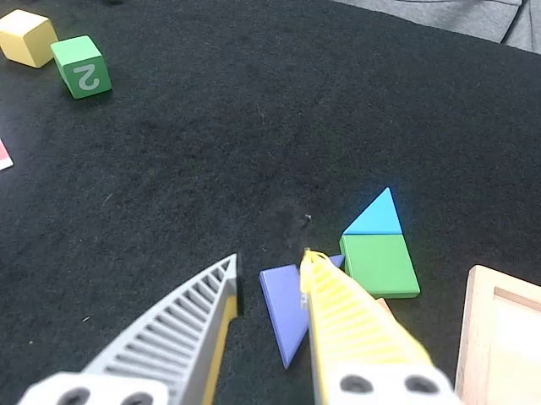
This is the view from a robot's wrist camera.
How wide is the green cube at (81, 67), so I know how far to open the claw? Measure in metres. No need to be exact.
0.03 m

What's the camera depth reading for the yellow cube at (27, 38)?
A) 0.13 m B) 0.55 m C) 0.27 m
C) 0.27 m

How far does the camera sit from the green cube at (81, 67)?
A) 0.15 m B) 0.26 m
B) 0.26 m

